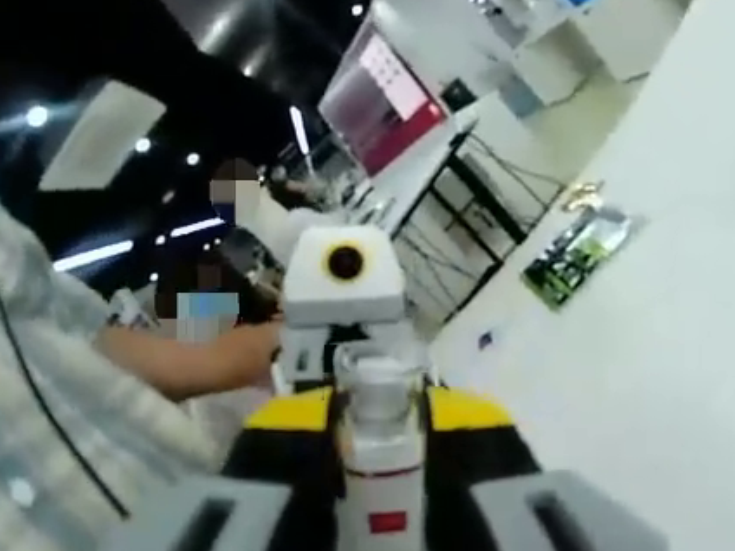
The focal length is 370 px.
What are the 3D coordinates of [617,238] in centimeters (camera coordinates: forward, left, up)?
(33.7, -28.1, 3.4)

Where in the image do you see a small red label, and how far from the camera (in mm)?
(387, 524), 113 mm

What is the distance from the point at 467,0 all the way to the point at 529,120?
6.528ft

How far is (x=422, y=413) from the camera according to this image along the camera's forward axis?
0.352ft

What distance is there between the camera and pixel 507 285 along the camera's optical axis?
475 millimetres

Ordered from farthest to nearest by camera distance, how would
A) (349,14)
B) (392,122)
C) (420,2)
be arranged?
(349,14) > (420,2) > (392,122)

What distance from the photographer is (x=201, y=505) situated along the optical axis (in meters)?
0.054

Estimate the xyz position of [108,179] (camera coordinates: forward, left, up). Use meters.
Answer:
(2.490, 2.269, 0.753)

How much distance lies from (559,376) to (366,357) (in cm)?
25.7

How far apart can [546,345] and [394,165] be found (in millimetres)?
481

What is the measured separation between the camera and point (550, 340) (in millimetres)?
335

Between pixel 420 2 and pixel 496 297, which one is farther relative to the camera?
pixel 420 2

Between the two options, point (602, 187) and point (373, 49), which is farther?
point (373, 49)

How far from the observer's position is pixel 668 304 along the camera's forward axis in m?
0.231

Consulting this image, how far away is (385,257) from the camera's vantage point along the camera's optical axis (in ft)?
0.730

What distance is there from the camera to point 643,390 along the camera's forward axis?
0.206 metres

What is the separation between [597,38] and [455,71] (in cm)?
224.5

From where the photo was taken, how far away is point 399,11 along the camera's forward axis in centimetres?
368.9
